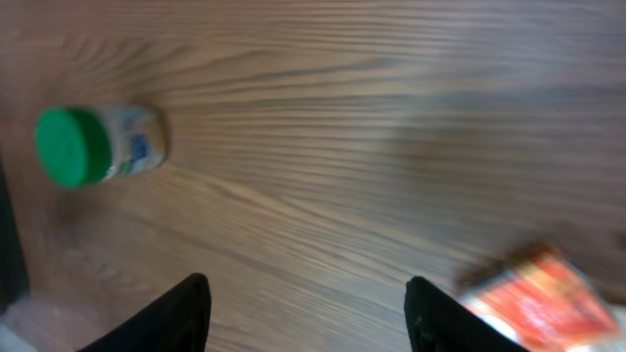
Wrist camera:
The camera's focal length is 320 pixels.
<question>Looking at this photo, what's the depth of the spot at 390,66? I need it in m.</question>
<answer>0.217</answer>
<question>What's the range from the camera to the spot at 443,172? I need it in m.</question>
<answer>0.217</answer>
<question>What's the z-distance of the spot at 119,150 from the camera? I need it in m.</question>
<answer>0.267</answer>
<question>Between the spot at 21,34 and the spot at 516,268, which is at greater depth?</question>
<answer>spot at 21,34</answer>
<question>I want to know how far the spot at 160,30 is from the camera. I need it in m.</question>
<answer>0.294</answer>
